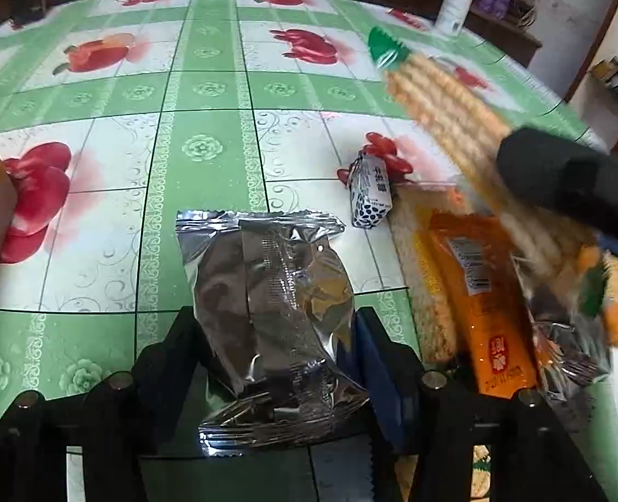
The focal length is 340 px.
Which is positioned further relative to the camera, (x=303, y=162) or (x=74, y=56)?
(x=74, y=56)

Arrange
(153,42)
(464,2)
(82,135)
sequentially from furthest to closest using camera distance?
(464,2) → (153,42) → (82,135)

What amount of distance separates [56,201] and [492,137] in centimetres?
19.2

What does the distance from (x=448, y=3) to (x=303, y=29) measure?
306 mm

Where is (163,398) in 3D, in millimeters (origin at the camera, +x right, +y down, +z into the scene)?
(-36, 38, 74)

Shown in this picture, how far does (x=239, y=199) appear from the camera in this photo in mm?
164

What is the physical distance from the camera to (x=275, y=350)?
10.2 cm

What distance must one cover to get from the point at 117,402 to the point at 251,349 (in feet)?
0.151

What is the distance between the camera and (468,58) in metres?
0.401

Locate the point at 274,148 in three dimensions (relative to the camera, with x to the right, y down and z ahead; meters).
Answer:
(-0.019, -0.059, 0.189)

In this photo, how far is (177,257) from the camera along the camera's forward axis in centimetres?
13.9

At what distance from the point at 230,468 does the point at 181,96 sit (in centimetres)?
22.0

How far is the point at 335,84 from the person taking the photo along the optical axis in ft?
0.820

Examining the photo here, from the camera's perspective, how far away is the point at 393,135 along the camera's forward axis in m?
0.225

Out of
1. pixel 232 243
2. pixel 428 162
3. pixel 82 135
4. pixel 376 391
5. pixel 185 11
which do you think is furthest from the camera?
pixel 185 11

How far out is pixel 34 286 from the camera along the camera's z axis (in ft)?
0.371

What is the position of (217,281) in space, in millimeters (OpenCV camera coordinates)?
(-31, 11, 113)

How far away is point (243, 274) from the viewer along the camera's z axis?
0.115 m

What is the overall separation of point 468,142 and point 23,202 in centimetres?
20.5

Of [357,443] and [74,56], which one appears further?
[74,56]

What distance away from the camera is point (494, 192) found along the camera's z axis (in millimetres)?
83

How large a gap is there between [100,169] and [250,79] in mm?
135
